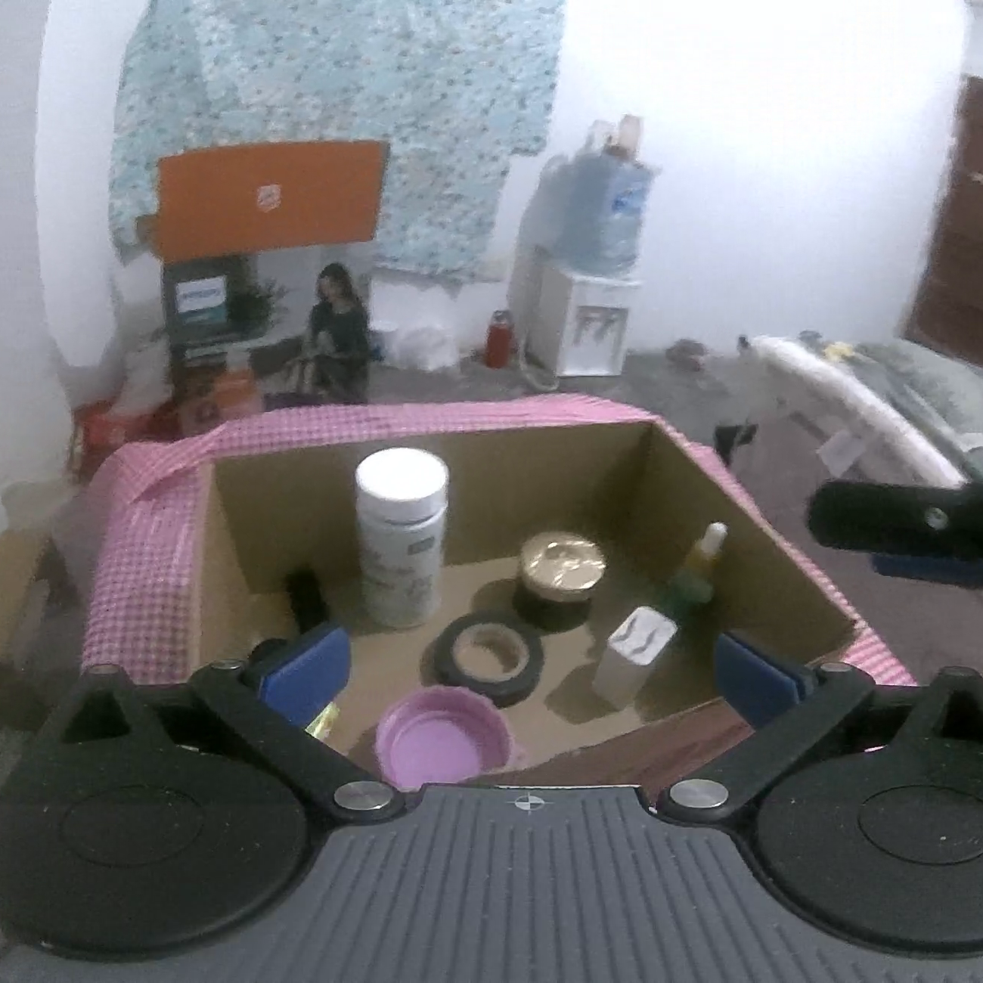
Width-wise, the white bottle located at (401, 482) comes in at 4.8 centimeters.
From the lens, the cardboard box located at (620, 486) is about 41.9 centimeters away.
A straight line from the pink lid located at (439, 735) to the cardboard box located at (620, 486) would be 22.3 centimeters long.
